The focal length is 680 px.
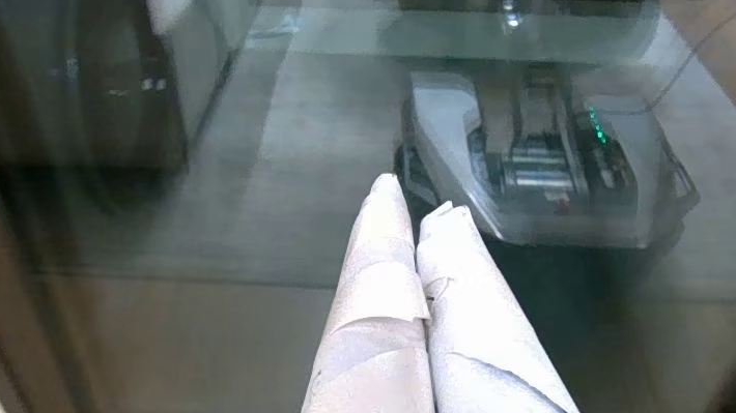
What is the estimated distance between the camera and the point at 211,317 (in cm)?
80.9

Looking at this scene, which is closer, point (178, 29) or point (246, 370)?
point (178, 29)

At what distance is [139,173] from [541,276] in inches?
17.67

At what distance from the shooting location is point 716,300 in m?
0.773

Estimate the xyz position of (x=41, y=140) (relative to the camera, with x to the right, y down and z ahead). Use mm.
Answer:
(-317, -63, 659)

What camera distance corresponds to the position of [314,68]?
62.5 cm

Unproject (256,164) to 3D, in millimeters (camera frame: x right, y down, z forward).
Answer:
(-112, -41, 685)

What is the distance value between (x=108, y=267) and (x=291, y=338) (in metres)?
0.234

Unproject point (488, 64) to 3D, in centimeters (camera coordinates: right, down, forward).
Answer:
(10.6, -12.4, 61.9)

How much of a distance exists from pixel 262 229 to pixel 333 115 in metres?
0.159

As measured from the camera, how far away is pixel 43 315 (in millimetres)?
763

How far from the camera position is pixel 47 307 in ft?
2.508

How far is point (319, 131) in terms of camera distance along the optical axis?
2.171 ft

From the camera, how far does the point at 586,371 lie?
855 millimetres

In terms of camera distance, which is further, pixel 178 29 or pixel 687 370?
pixel 687 370

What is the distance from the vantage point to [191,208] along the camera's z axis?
714mm

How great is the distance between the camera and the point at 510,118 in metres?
0.648

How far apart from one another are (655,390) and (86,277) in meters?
0.727

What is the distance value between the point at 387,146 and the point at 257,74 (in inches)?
5.52

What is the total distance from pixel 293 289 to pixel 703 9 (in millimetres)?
490

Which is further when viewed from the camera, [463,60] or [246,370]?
[246,370]
